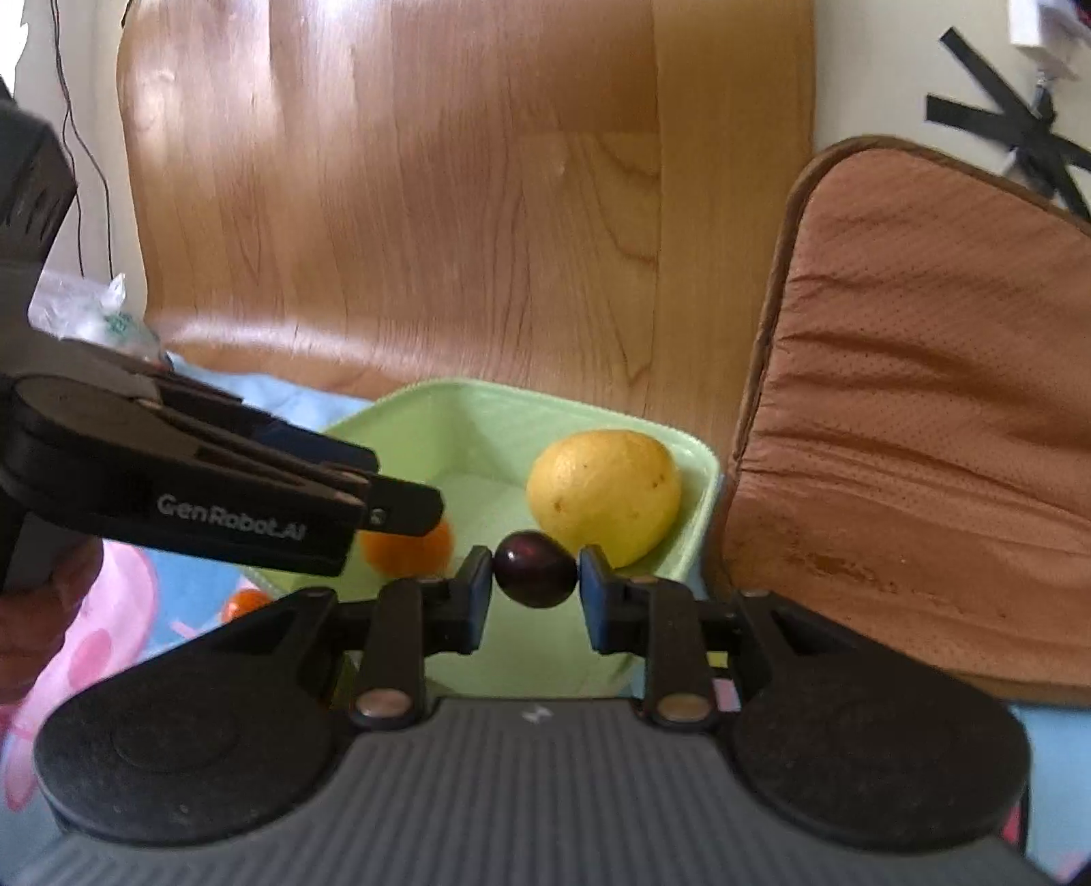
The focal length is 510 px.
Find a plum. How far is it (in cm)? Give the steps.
Pixel: (535, 569)
Edge pixels: (497, 548), (571, 593)
Size in pixels = √((571 - 497)² + (593 - 548)²) = 87 px
Real size ≈ 2.4 cm
Distance = focal length · real size / size in pixels = 510 · 2.4 / 87 = 14.1 cm
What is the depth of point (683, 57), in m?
0.21
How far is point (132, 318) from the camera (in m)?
0.38
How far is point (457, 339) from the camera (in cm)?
38.7
